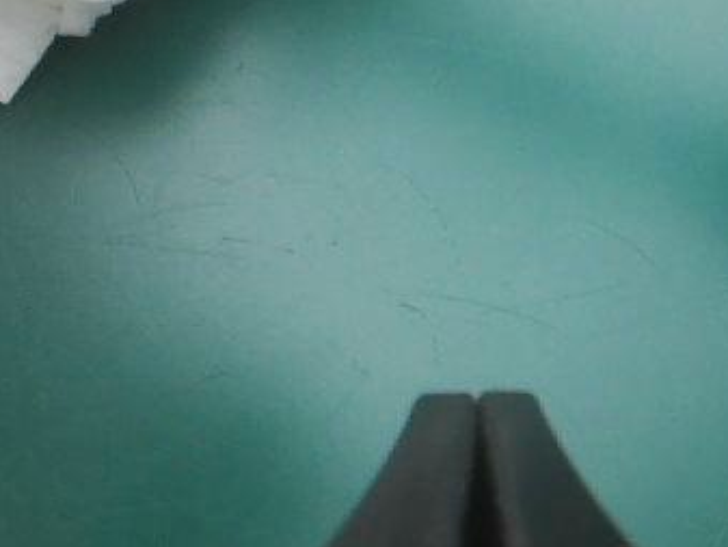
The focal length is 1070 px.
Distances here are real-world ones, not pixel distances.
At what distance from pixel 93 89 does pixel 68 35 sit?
1.9 cm

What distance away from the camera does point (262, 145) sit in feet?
1.144

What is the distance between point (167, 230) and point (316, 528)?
10.3 centimetres

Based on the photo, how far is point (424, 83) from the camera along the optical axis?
1.169ft

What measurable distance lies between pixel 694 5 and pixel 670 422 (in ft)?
0.484

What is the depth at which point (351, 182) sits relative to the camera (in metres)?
0.350

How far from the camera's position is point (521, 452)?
0.101m

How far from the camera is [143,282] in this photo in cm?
34.1

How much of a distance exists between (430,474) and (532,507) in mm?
10

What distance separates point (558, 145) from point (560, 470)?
27.2 cm

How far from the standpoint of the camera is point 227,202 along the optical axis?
1.135 feet

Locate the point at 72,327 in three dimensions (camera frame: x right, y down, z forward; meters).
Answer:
(-0.087, 0.016, 0.338)

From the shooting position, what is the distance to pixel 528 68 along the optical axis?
360 mm

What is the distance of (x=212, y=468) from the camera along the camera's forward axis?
1.106 ft

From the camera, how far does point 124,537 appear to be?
1.092ft

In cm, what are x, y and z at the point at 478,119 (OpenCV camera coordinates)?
(3.9, -5.2, 35.7)

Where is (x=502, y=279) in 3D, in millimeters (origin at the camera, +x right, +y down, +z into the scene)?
(46, 2, 351)

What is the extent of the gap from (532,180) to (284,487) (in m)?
0.127
